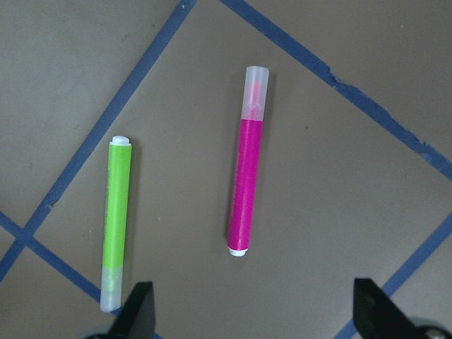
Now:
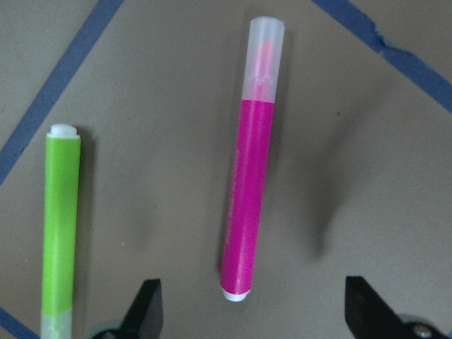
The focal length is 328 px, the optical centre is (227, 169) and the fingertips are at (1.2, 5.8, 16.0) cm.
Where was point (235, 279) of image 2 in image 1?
[237, 240]
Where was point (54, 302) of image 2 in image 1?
[112, 258]
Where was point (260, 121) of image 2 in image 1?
[254, 133]
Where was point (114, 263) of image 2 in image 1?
[152, 232]
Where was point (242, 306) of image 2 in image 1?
[242, 260]
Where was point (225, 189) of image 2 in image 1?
[230, 180]
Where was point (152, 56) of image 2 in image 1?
[180, 89]
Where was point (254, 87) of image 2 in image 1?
[249, 111]
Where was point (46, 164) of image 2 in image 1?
[108, 163]
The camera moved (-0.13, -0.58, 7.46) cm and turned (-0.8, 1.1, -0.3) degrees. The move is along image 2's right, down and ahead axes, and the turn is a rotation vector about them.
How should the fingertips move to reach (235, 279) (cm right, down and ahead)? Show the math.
Same point in image 1: (237, 240)
Lens distortion: small
Corrected for the turn = (237, 240) rotated by (0.8, -1.1, 0.3) degrees = (230, 235)
Parallax in y = 235 - 279 = -44 px
Pixels from centre = 235 - 169 = 66 px
Depth = (focal length × move down - pixels from centre × move ahead) / parallax = (328 × (-0.58) - 66 × 7.46) / (-44) = (-190.24 - 492.36) / (-44) = -682.6 / (-44) = 15.5 cm
Right of the camera = (x - centre x) × depth / focal length = (235 - 227) × 15.5 / 328 = 0.4 cm
Down from the camera = (y - centre y) × depth / focal length = (279 - 169) × 15.5 / 328 = 5.2 cm
Offset = (right, down, depth) - fingertips = (0.4, 5.2, 15.5) - (1.2, 5.8, 16.0) = (-0.8, -0.6, -0.5) cm
Between the fingers? yes
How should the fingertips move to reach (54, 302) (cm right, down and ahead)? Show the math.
Same point in image 1: (112, 258)
Lens distortion: small
Corrected for the turn = (112, 258) rotated by (0.8, -1.1, 0.3) degrees = (105, 253)
Parallax in x = 105 - 54 = 51 px
Pixels from centre = 105 - 227 = -122 px
Depth = (focal length × move right - pixels from centre × move ahead) / parallax = (328 × (-0.13) - (-122) × 7.46) / 51 = (-42.64 - (-910.12)) / 51 = 867.48 / 51 = 17.0 cm
Right of the camera = (x - centre x) × depth / focal length = (54 - 227) × 17.0 / 328 = -9.0 cm
Down from the camera = (y - centre y) × depth / focal length = (302 - 169) × 17.0 / 328 = 6.9 cm
Offset = (right, down, depth) - fingertips = (-9.0, 6.9, 17.0) - (1.2, 5.8, 16.0) = (-10.2, 1.1, 1.0) cm
Between the fingers? no
